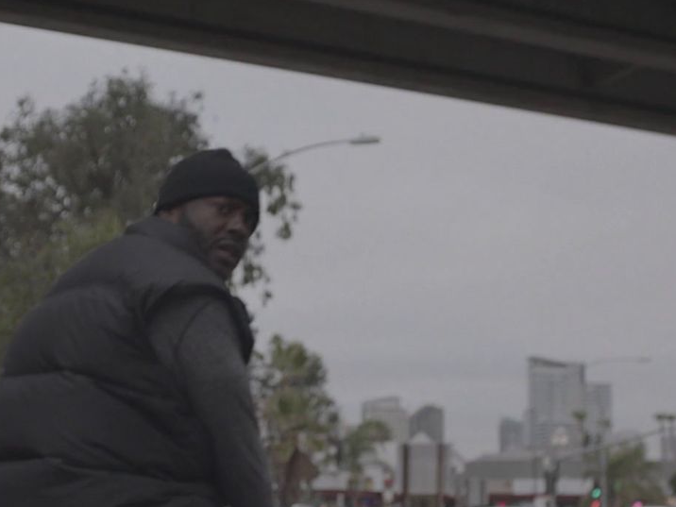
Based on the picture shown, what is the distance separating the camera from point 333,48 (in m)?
16.3

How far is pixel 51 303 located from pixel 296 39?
12998 millimetres

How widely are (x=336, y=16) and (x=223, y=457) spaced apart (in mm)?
13507

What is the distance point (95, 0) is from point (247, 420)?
12048mm

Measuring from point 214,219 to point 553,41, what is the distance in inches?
501

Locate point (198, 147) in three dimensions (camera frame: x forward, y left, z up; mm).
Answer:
(56036, 4543, 3449)

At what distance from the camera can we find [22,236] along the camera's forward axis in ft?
187

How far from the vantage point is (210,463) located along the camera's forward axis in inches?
120

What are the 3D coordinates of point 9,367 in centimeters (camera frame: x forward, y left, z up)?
(313, 60, -21)

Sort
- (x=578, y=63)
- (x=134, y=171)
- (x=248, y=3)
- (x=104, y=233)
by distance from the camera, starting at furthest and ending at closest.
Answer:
(x=134, y=171), (x=104, y=233), (x=578, y=63), (x=248, y=3)

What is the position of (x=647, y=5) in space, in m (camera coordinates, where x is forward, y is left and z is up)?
(16.18, -2.88, 2.31)

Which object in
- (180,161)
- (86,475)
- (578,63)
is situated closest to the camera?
(86,475)

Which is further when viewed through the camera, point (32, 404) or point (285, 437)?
point (285, 437)

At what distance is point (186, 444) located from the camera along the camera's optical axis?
118 inches

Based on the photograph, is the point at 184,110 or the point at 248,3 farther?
the point at 184,110

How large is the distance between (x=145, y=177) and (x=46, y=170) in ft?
12.8

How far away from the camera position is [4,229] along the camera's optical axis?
5747 cm

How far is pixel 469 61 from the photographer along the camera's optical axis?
17.4 metres

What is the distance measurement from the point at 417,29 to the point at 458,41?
0.59 meters

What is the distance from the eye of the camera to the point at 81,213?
5644 centimetres

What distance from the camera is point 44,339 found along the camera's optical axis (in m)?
3.09

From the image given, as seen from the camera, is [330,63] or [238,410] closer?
[238,410]

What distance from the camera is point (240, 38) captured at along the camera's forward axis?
51.7 feet
